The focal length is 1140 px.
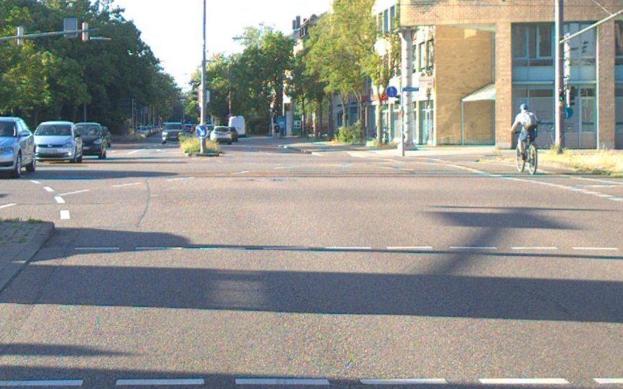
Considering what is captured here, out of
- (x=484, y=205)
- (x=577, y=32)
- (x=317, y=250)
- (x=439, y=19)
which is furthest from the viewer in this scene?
(x=439, y=19)

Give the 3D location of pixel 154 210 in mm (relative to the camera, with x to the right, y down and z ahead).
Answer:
(-2371, 239, 17266)

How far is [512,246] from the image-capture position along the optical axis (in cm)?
1315

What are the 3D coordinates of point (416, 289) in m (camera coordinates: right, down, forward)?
(0.89, 0.77, 9.95)

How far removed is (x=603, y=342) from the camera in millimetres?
7873

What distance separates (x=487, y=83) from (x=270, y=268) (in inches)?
2641

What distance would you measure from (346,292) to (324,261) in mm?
1920

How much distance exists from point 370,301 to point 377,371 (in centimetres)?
250

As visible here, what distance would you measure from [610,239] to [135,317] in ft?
24.0

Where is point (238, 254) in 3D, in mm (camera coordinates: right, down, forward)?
(-772, 601, 12159)

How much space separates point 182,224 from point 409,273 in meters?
5.00

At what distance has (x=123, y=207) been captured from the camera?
18.0 metres

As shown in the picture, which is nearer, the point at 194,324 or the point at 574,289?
the point at 194,324

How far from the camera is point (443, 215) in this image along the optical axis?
16.5 m

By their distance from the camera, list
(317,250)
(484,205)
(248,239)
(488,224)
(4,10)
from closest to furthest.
(317,250) → (248,239) → (488,224) → (484,205) → (4,10)

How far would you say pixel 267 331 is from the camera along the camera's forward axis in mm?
8025

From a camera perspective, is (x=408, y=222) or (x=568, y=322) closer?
(x=568, y=322)

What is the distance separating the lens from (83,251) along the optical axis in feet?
40.2

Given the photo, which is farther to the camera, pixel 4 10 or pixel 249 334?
pixel 4 10

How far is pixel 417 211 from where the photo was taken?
17127 millimetres

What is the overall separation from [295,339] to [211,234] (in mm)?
6464

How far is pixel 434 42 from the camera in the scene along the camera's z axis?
76.4 meters

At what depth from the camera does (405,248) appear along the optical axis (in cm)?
1283
